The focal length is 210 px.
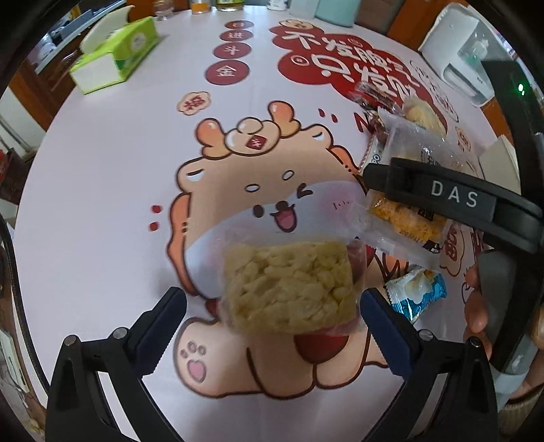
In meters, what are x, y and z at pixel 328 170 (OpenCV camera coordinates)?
(0.051, -0.053, 0.174)

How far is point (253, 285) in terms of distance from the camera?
11.5cm

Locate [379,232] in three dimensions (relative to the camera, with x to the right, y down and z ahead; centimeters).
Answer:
(8.2, 0.1, 14.2)

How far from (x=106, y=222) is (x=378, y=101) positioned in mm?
301

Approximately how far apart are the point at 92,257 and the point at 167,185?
0.094 m

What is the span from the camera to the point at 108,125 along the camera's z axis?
0.533 ft

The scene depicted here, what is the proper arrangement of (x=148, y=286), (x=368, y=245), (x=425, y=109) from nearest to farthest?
(x=148, y=286) < (x=368, y=245) < (x=425, y=109)

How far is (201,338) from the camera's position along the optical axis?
13.0cm

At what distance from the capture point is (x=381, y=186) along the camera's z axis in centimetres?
11.9

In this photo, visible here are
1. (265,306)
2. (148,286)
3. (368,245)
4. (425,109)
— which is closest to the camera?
(265,306)

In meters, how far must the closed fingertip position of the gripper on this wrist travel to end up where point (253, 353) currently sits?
0.055

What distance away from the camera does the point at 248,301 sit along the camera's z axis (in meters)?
0.112

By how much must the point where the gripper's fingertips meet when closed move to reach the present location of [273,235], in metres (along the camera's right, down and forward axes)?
(0.003, -0.031, 0.023)

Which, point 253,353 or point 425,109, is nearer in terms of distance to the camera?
point 253,353

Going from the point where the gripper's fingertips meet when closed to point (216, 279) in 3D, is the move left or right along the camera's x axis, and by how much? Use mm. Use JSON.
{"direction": "left", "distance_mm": 38}

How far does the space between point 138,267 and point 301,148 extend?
0.556 ft

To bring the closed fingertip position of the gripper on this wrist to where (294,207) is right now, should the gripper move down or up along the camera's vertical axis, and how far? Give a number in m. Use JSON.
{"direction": "up", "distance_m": 0.053}

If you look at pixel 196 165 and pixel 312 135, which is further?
pixel 312 135

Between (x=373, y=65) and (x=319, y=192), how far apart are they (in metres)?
0.311

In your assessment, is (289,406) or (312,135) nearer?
(289,406)

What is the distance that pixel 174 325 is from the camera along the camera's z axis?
0.092 meters

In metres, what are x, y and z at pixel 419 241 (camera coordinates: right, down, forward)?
(0.115, 0.008, 0.132)

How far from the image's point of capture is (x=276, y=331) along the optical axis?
0.111 m

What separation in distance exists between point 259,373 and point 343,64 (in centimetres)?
39.3

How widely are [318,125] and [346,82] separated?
0.378 ft

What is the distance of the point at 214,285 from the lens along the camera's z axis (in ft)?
0.460

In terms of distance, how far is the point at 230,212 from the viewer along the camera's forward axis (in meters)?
0.154
